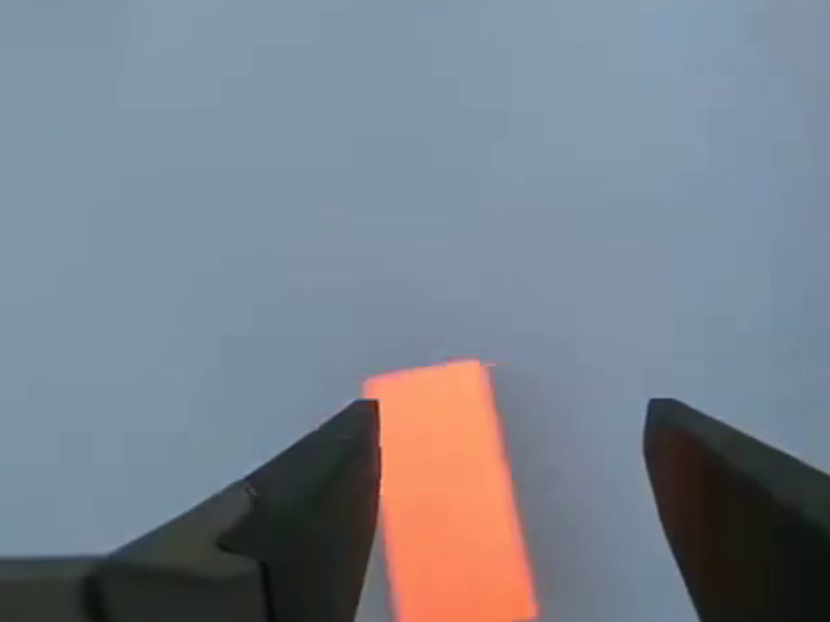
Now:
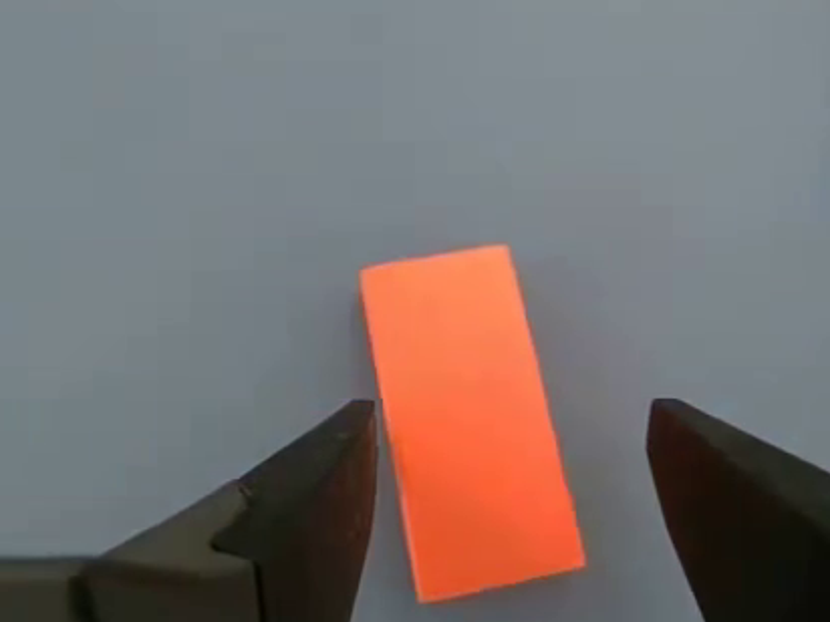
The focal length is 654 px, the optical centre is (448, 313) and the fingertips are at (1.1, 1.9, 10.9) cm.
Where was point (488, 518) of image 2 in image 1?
[453, 577]
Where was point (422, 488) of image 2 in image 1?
[405, 556]
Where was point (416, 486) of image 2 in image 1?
[400, 554]
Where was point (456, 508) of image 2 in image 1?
[428, 567]
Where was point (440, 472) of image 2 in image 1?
[421, 543]
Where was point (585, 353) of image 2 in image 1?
[548, 450]
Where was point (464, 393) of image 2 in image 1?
[441, 480]
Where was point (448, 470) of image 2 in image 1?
[424, 538]
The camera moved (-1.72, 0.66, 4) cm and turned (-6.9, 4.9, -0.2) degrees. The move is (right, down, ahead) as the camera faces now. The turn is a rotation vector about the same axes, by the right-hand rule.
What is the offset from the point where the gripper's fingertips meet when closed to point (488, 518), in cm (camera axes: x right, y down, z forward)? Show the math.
Match in image 1: (453, 577)
Lens distortion: small
Without the rotation = (453, 577) rotated by (6.9, -4.9, 0.2) degrees = (397, 490)
Parallax in x = 397 - 488 = -91 px
Pixels from centre = 397 - 448 = -51 px
Depth = (focal length * move right - pixels from centre * move ahead) / parallax = (654 * (-1.72) - (-51) * 4) / (-91) = (-1124.88 - (-204)) / (-91) = -920.88 / (-91) = 10.1 cm
Right of the camera = (x - centre x) * depth / focal length = (488 - 448) * 10.1 / 654 = 0.6 cm
Down from the camera = (y - centre y) * depth / focal length = (518 - 313) * 10.1 / 654 = 3.2 cm
From the fingertips = (right, down, depth) - fingertips = (0.6, 3.2, 10.1) - (1.1, 1.9, 10.9) = (-0.5, 1.3, -0.8) cm
Between the fingers? yes
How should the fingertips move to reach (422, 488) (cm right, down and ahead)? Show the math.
Match in image 1: (405, 556)
Lens distortion: small
Without the rotation = (405, 556) rotated by (6.9, -4.9, 0.2) degrees = (350, 471)
Parallax in x = 350 - 422 = -72 px
Pixels from centre = 350 - 448 = -98 px
Depth = (focal length * move right - pixels from centre * move ahead) / parallax = (654 * (-1.72) - (-98) * 4) / (-72) = (-1124.88 - (-392)) / (-72) = -732.88 / (-72) = 10.2 cm
Right of the camera = (x - centre x) * depth / focal length = (422 - 448) * 10.2 / 654 = -0.4 cm
Down from the camera = (y - centre y) * depth / focal length = (488 - 313) * 10.2 / 654 = 2.7 cm
From the fingertips = (right, down, depth) - fingertips = (-0.4, 2.7, 10.2) - (1.1, 1.9, 10.9) = (-1.5, 0.8, -0.7) cm
Between the fingers? yes
